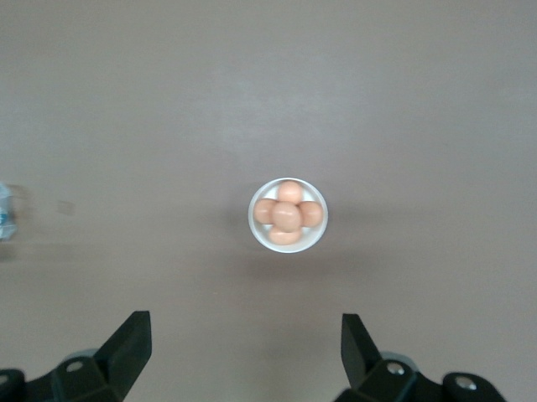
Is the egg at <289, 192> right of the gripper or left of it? right
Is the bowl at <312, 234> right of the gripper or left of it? right
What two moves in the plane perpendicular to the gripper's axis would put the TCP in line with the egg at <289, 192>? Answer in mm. 43 mm to the right / 36 mm up
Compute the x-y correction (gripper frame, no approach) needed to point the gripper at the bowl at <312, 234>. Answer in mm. 81 mm to the right / 33 mm down
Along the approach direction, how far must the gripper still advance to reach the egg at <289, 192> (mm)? approx. 338 mm
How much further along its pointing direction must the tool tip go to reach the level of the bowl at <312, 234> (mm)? approx. 352 mm
